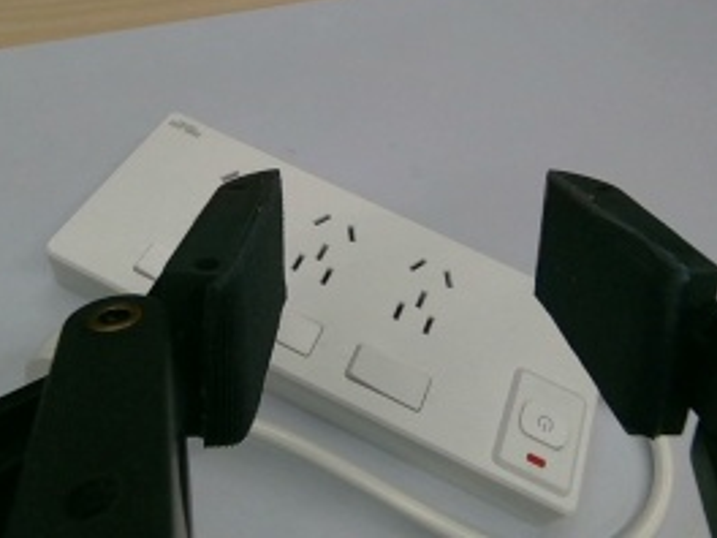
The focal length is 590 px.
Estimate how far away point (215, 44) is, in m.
0.331
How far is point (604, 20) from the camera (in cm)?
41.8
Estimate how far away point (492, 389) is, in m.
0.218
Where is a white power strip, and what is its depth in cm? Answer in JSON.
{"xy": [422, 354], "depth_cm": 22.1}
